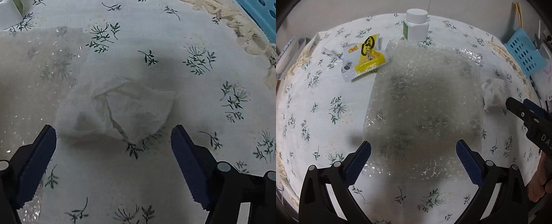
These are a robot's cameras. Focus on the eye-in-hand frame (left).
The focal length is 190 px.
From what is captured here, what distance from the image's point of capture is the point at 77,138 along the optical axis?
0.549 feet

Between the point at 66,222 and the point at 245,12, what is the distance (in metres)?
0.329

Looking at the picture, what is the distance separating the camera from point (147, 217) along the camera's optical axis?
15.3cm

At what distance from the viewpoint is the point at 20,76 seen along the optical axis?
0.588ft

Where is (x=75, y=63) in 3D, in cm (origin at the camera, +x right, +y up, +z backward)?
(-6.8, 5.1, -18.8)

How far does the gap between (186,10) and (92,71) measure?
15.0 centimetres

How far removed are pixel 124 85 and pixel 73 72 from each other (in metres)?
0.059

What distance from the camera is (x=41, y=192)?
15.0 centimetres

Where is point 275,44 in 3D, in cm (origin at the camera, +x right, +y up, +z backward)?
(19.4, 8.1, -19.6)

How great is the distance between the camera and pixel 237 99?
18.9 centimetres

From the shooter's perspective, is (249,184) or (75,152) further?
(75,152)

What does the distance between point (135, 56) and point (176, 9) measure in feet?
0.314

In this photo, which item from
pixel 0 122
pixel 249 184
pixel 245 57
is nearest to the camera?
pixel 249 184

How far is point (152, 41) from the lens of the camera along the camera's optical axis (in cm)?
20.2

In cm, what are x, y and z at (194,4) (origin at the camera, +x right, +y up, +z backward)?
(8.5, 14.6, -22.5)

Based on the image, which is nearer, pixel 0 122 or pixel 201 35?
pixel 0 122

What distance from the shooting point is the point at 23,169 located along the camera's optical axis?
73 mm

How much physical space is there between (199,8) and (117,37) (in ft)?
0.418

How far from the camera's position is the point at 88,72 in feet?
0.613

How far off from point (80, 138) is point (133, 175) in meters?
0.059

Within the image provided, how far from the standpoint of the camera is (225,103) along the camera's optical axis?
187 mm

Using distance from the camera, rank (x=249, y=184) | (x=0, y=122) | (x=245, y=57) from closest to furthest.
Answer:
(x=249, y=184), (x=0, y=122), (x=245, y=57)
